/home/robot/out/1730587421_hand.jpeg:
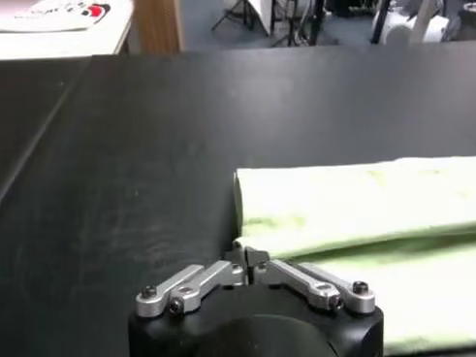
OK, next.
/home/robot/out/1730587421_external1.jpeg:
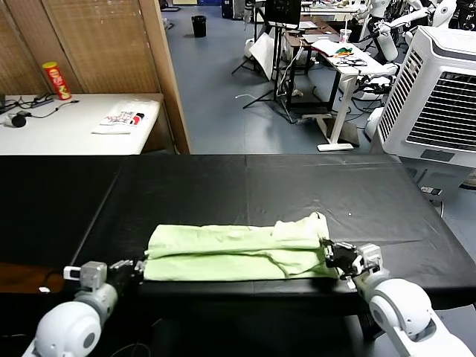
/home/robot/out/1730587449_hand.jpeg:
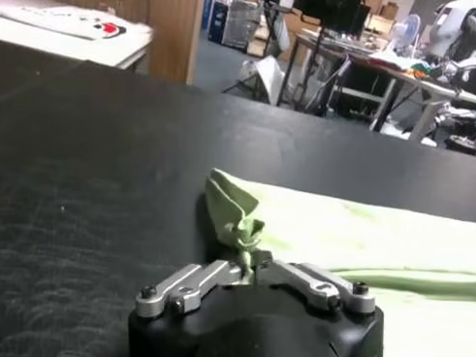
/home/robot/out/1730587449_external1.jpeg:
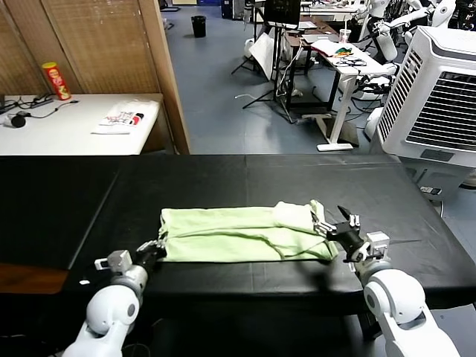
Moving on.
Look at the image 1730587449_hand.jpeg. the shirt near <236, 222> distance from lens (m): 0.25
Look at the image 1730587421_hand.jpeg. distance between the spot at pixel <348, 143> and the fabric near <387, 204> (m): 0.12
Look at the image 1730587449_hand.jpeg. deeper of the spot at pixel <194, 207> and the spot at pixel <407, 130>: spot at pixel <407, 130>
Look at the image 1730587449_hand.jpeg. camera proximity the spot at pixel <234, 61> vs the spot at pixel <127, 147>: spot at pixel <127, 147>
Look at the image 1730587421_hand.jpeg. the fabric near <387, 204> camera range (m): 0.28
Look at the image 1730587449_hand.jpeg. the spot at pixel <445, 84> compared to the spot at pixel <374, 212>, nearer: spot at pixel <374, 212>
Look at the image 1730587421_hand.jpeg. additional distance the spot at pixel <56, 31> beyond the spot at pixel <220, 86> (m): 0.20
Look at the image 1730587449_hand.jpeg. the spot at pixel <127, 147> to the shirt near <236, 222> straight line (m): 0.14
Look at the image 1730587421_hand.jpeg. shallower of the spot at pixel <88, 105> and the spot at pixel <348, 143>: spot at pixel <348, 143>
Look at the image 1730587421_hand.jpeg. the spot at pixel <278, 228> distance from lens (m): 0.27
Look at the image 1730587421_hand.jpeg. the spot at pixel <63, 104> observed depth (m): 0.44
